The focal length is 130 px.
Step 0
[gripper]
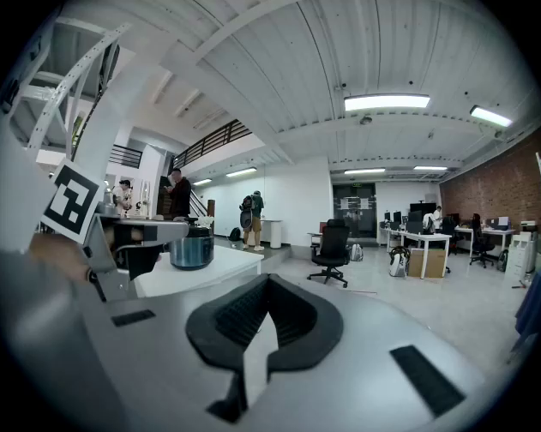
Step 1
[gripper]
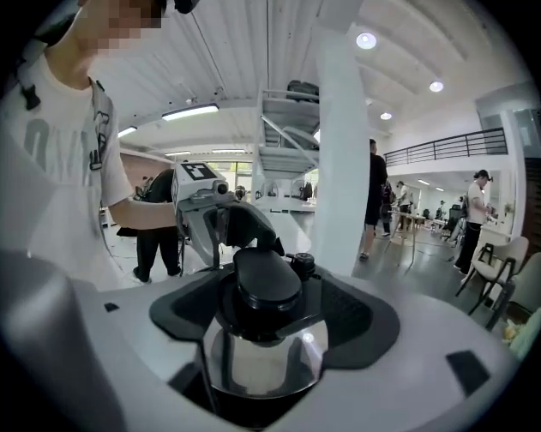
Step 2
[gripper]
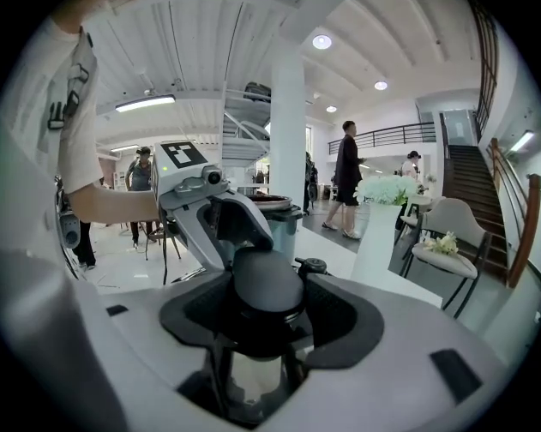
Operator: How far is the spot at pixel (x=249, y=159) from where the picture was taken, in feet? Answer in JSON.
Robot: {"estimate_ft": 6.4}
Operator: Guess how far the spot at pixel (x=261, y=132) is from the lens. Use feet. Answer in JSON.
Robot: {"estimate_ft": 3.9}
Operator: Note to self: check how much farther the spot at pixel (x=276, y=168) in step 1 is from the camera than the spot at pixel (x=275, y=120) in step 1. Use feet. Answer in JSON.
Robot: {"estimate_ft": 1.6}
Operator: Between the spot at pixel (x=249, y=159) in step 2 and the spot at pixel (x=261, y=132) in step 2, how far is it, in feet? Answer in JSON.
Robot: {"estimate_ft": 2.6}
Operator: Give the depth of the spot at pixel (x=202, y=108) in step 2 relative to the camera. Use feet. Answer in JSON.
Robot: {"estimate_ft": 7.9}
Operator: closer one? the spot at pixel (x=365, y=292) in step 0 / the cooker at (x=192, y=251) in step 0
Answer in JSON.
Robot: {"estimate": "cooker at (x=192, y=251) in step 0"}
